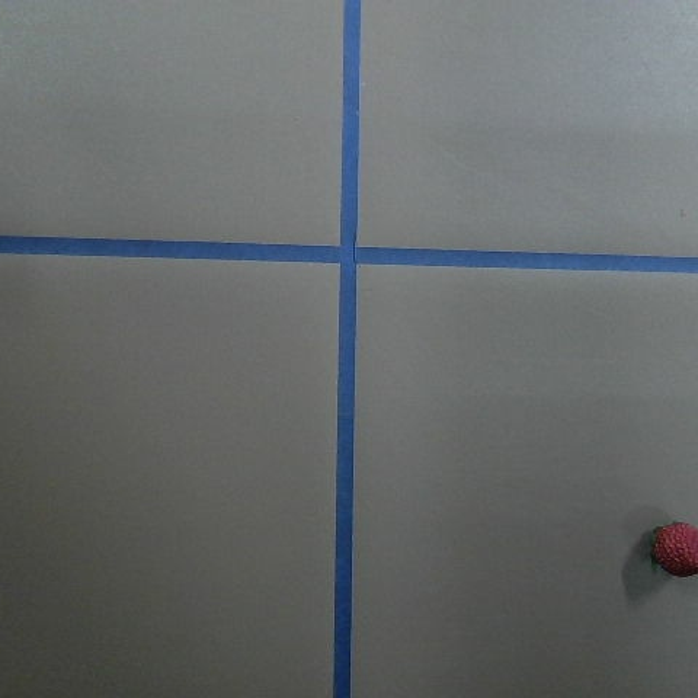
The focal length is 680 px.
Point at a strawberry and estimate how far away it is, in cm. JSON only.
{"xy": [681, 548], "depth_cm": 38.5}
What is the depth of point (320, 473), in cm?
39.3
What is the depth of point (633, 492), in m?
0.411
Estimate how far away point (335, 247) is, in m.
0.395
